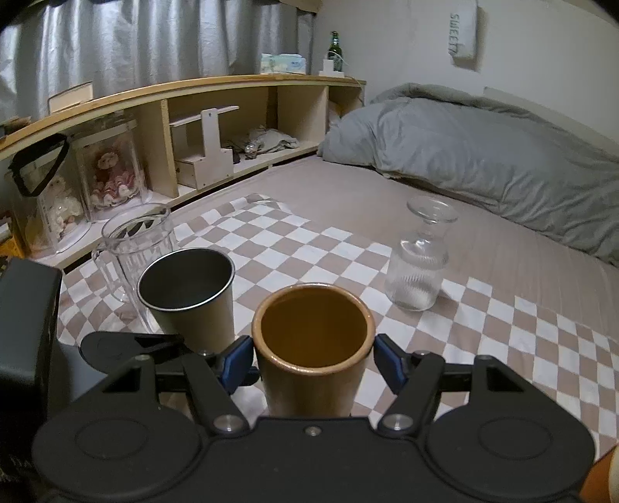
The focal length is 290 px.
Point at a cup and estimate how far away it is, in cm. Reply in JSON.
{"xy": [312, 332], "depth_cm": 17.5}
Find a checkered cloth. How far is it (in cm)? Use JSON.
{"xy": [276, 248], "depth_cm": 42.8}
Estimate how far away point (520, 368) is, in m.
0.252
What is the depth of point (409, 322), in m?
0.316
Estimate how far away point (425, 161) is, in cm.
82.6
